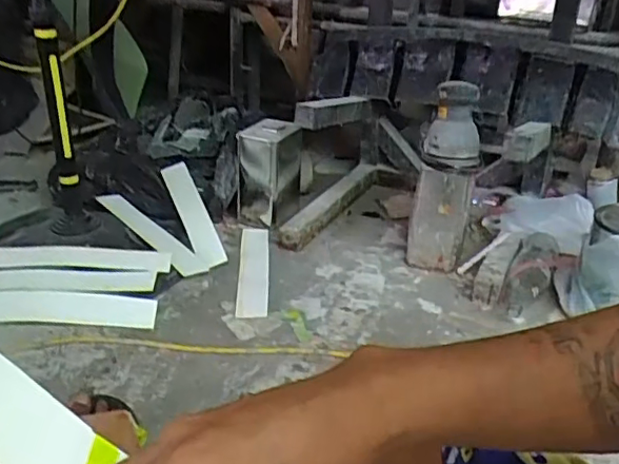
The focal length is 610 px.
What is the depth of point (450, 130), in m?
1.180
